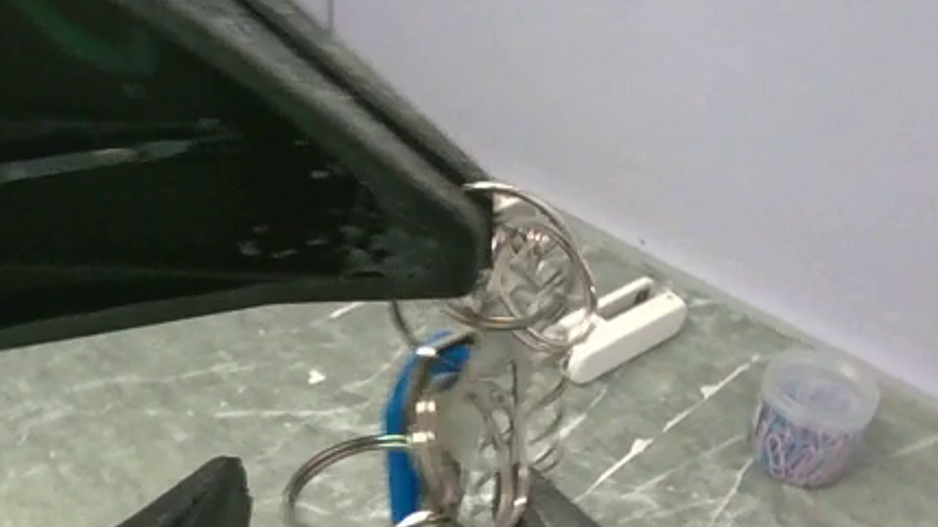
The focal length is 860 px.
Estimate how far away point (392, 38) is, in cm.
80.8
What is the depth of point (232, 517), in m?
0.138
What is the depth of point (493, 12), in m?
0.705
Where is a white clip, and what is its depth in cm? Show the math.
Pixel: (637, 315)
Endpoints: (603, 299), (635, 356)
Span in pixels = sqrt((635 - 603)**2 + (356 - 299)**2) = 65 px
Real span ~ 4.4 cm
Depth = focal length * real span / span in pixels = 860 * 4.4 / 65 = 58.2 cm
